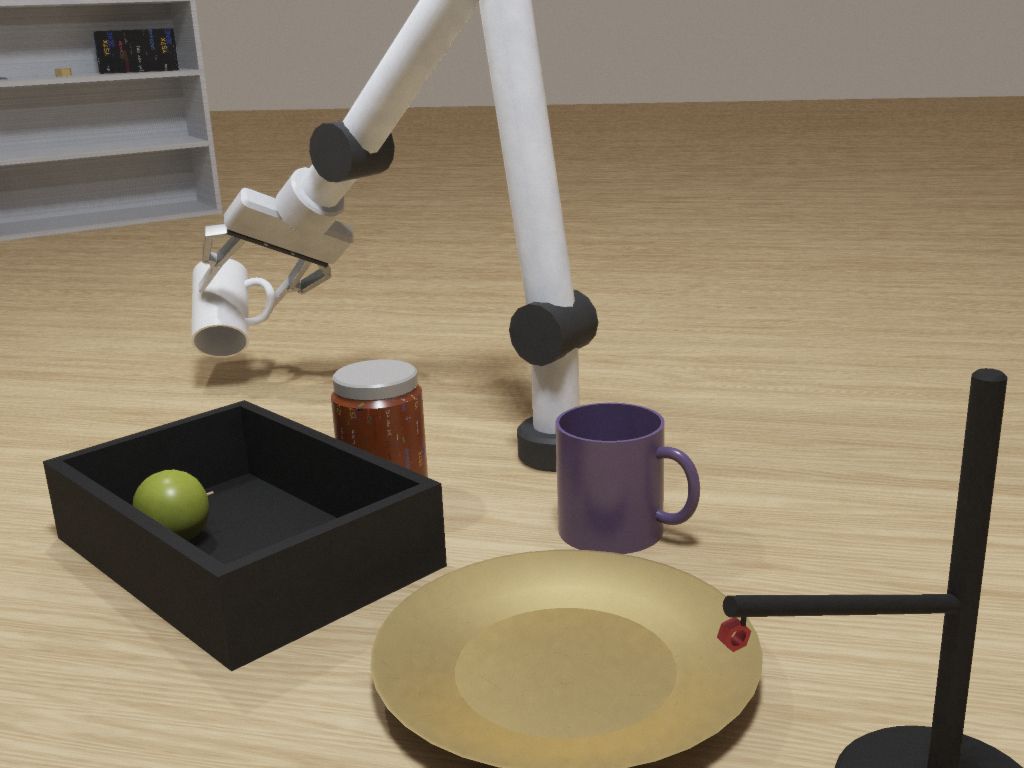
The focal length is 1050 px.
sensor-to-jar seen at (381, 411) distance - 0.926 m
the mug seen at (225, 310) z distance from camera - 1.260 m
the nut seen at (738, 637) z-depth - 0.485 m
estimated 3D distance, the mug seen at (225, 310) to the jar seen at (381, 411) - 0.419 m
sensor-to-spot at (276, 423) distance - 0.988 m
